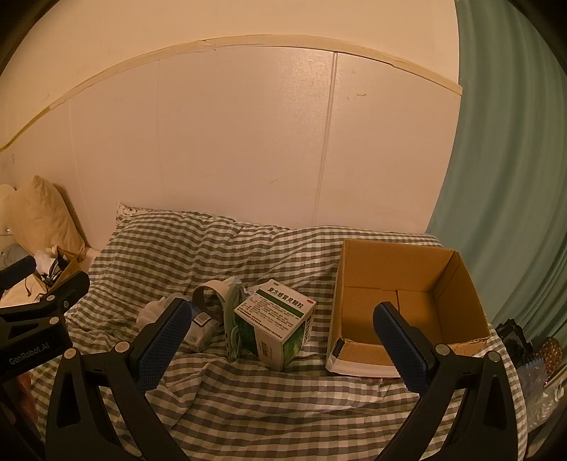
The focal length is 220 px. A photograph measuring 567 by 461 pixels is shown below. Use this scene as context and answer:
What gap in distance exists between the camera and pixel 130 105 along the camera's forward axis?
0.36m

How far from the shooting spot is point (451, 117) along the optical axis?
342mm

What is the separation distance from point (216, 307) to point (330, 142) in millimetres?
393

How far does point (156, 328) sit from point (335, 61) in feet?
1.57

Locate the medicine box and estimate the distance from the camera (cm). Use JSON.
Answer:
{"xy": [280, 319], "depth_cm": 24.3}

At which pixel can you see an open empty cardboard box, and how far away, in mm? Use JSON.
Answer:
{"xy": [407, 301], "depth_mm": 346}

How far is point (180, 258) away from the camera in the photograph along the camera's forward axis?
1.346ft

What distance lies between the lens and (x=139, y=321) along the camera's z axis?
0.880ft

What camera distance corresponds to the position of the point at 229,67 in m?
0.34

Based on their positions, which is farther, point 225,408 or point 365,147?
point 365,147

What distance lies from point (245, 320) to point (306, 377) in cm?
10.5

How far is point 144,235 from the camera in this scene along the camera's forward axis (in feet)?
1.34

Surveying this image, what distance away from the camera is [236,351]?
11.02 inches

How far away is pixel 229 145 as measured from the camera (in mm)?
433

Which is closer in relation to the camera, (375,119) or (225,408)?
(225,408)

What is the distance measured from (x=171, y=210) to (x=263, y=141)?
303mm

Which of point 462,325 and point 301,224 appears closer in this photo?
point 462,325

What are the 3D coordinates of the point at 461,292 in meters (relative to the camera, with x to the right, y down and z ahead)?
(0.285, 0.089, 0.260)

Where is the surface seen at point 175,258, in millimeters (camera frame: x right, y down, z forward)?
(-218, 44, 404)

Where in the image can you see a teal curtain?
(503,177)
